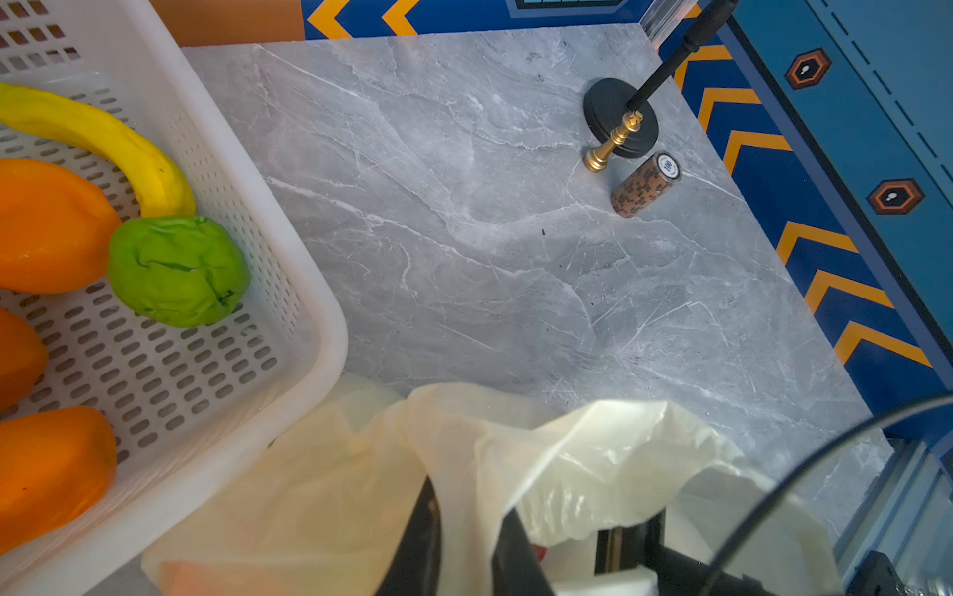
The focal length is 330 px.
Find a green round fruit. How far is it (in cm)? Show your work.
Position in the image: (177, 271)
Opposite edges: (177, 215), (180, 327)
Size in the image = √((180 − 177)² + (327 − 215)²) = 112 px
Physical size ≈ 6.5 cm
Depth = focal length × physical size ÷ size in the image = 330 × 6.5 ÷ 112 = 19.2 cm
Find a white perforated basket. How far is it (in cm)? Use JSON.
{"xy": [308, 309], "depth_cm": 18.3}
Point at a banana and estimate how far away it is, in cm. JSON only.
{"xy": [102, 135], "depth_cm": 22.9}
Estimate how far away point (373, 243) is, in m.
0.312
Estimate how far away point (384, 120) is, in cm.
35.4
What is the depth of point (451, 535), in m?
0.078
